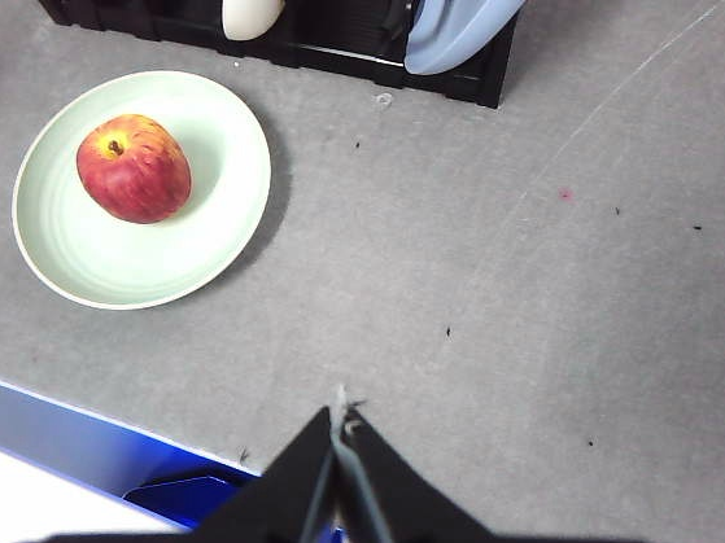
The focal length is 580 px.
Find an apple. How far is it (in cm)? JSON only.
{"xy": [131, 165], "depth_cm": 38.9}
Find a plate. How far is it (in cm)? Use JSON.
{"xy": [105, 262], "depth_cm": 44.7}
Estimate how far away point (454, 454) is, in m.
0.381
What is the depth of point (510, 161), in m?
0.439
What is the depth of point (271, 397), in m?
0.406
